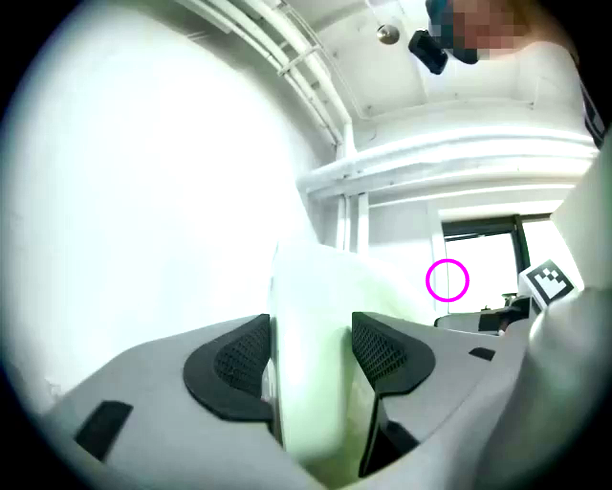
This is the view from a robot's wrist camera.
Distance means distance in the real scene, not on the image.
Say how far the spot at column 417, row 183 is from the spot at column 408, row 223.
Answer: ~13.6 in
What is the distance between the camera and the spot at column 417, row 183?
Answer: ~38.5 in
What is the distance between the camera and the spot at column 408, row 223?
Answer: ~40.2 in
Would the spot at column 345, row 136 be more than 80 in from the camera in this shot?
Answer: no
